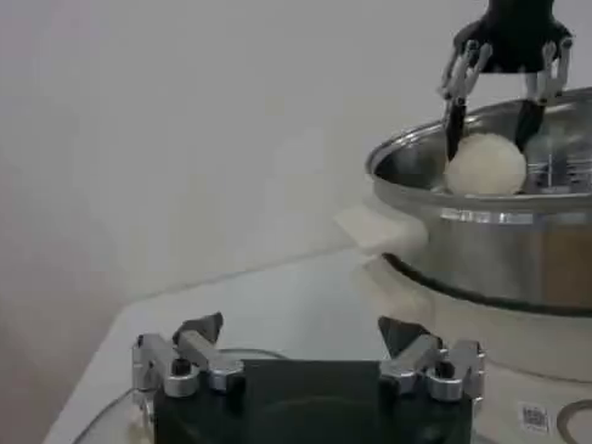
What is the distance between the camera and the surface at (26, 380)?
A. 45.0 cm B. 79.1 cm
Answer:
B.
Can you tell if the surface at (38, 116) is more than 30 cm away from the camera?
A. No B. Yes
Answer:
B.
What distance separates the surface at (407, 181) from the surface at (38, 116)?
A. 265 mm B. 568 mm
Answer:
B.
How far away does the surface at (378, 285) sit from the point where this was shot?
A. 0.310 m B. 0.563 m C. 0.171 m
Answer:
A.
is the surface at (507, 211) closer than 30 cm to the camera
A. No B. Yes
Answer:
B.
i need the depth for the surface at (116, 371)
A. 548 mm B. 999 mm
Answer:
A.
